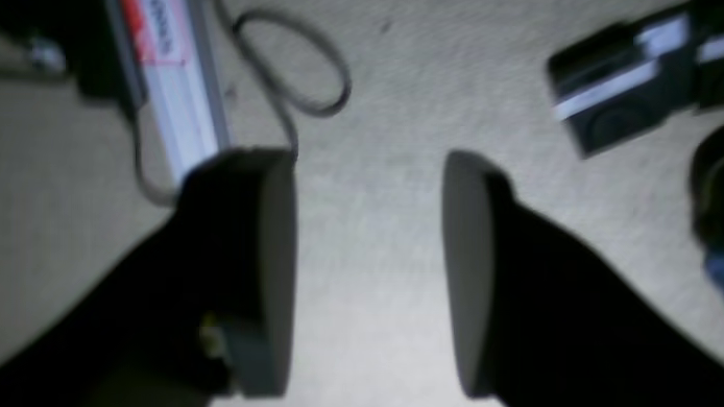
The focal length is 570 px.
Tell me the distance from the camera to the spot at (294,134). ~761 mm.
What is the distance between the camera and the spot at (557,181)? ~769 mm.
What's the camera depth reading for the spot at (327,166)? ~784 mm.
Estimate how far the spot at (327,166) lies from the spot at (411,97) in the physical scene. ~150 mm.
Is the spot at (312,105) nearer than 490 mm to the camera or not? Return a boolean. False
